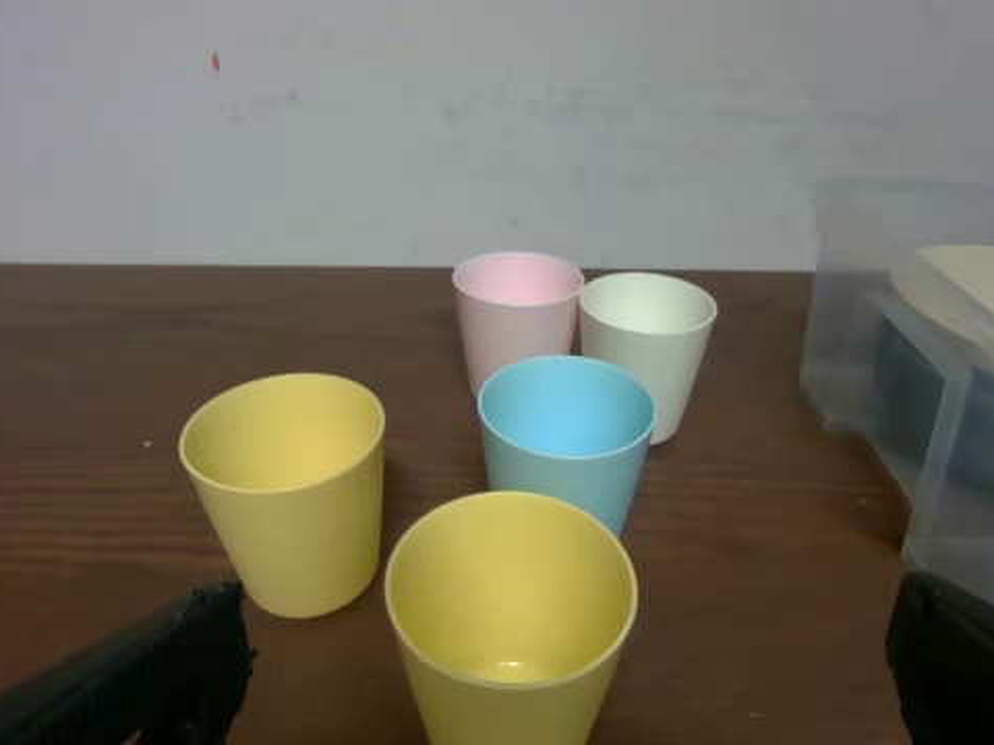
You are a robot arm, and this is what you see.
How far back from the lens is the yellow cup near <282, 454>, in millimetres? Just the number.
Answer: 294
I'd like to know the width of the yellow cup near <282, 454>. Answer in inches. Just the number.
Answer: 2.5
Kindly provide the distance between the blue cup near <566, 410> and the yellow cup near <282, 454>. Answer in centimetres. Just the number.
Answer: 12.9
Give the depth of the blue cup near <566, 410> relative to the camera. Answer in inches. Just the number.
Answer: 12.7
